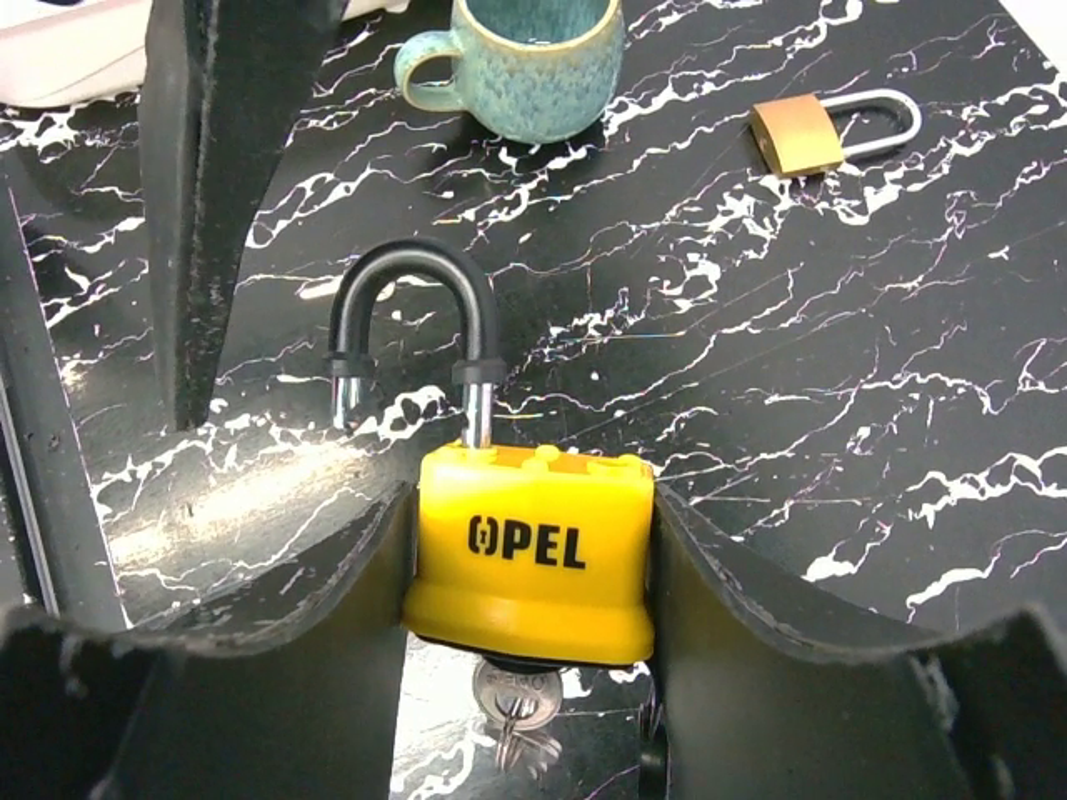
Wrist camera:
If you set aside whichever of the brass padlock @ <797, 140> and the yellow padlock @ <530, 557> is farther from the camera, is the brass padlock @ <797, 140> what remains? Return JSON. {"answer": "no"}
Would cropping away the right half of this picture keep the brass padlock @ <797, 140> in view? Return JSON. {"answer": "no"}
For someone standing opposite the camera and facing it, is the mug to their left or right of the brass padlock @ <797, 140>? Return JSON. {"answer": "right"}
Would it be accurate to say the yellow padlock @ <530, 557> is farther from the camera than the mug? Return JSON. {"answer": "no"}
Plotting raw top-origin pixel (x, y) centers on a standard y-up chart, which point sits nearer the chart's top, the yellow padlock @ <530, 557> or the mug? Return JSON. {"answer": "the yellow padlock"}
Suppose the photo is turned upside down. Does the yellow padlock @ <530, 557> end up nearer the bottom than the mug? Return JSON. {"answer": "no"}
